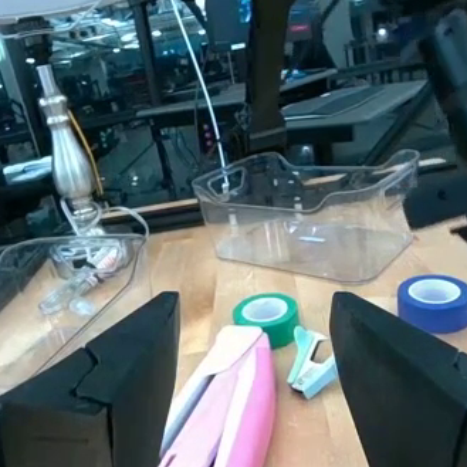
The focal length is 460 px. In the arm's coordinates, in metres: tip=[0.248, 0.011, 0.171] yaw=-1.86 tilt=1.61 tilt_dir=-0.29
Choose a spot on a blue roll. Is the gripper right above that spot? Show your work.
Blue roll: at (437, 301)
Spot straight below the gripper: below the picture
Offset right in the picture ≈ 0.161 m
Offset up in the picture ≈ 0.262 m
Picture right, in the arm's axes = (cos(yaw), sin(yaw)) = (cos(-1.86), sin(-1.86)) = (-0.285, -0.958)
Picture up, in the arm's axes = (-sin(yaw), cos(yaw)) = (0.958, -0.285)
Move = offset right × picture right + offset up × picture up = 0.161 × (-0.285, -0.958) + 0.262 × (0.958, -0.285) = (0.205, -0.229) m
Goal = tip + move = (0.248, 0.011) + (0.205, -0.229) = (0.453, -0.218) m
Distance to move = √(0.205² + (-0.229)²) = 0.307 m
Lined up (within 0.02 m)? 0.307 ≥ 0.02, so no
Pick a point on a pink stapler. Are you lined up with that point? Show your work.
Pink stapler: at (229, 398)
Spot straight below the gripper: below the picture
Offset right in the picture ≈ -0.024 m
Offset up in the picture ≈ 0.168 m
Picture right, in the arm's axes = (cos(yaw), sin(yaw)) = (cos(-1.86), sin(-1.86)) = (-0.285, -0.958)
Picture up, in the arm's axes = (-sin(yaw), cos(yaw)) = (0.958, -0.285)
Move = offset right × picture right + offset up × picture up = -0.024 × (-0.285, -0.958) + 0.168 × (0.958, -0.285) = (0.168, -0.025) m
Goal = tip + move = (0.248, 0.011) + (0.168, -0.025) = (0.416, -0.014) m
Distance to move = √(0.168² + (-0.025)²) = 0.170 m
Lined up (within 0.02 m)? 0.170 ≥ 0.02, so no
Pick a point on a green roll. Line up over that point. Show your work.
Green roll: at (264, 314)
Spot straight below the gripper: below the picture
Offset right in the picture ≈ 0.012 m
Offset up in the picture ≈ 0.286 m
Picture right, in the arm's axes = (cos(yaw), sin(yaw)) = (cos(-1.86), sin(-1.86)) = (-0.285, -0.958)
Picture up, in the arm's axes = (-sin(yaw), cos(yaw)) = (0.958, -0.285)
Move = offset right × picture right + offset up × picture up = 0.012 × (-0.285, -0.958) + 0.286 × (0.958, -0.285) = (0.271, -0.093) m
Goal = tip + move = (0.248, 0.011) + (0.271, -0.093) = (0.519, -0.082) m
Distance to move = √(0.271² + (-0.093)²) = 0.287 m
Lined up before the move (within 0.02 m)? 0.287 ≥ 0.02, so no
